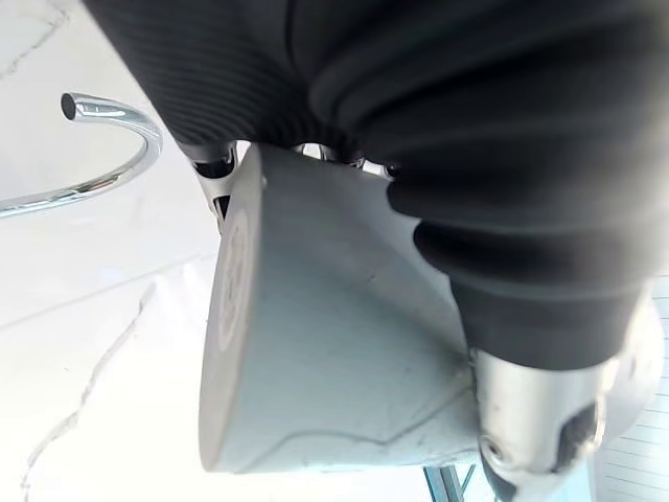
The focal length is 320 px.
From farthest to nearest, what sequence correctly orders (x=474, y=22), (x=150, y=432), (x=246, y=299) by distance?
1. (x=150, y=432)
2. (x=246, y=299)
3. (x=474, y=22)

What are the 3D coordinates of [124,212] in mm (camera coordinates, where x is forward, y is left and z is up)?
(476, 328, 68)

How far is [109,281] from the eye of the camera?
45.8cm

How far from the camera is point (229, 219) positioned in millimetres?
109

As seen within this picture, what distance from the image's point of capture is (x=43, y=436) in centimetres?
39.7

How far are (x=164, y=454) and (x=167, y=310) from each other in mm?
227

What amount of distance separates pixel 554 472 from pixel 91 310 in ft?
1.785

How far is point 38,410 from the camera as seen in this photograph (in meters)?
0.395

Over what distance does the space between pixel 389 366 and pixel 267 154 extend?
0.064m

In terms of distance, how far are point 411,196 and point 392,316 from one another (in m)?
0.032

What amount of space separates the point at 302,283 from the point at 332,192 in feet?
0.086

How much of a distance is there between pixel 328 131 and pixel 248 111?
23 millimetres

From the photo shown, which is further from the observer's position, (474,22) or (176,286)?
(176,286)

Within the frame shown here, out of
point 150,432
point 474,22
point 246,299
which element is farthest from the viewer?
point 150,432

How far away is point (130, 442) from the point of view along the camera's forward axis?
0.466 metres

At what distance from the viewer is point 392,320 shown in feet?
0.254

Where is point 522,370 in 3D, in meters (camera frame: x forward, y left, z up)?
(0.064, -0.036, -0.023)

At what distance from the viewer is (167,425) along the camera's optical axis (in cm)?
50.4

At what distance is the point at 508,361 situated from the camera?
0.065 m

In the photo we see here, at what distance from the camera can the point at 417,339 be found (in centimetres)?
7.9

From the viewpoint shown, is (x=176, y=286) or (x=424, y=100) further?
(x=176, y=286)

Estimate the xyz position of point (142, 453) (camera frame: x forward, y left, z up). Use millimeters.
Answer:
(477, 303, -295)

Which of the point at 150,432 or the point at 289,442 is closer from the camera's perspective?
the point at 289,442
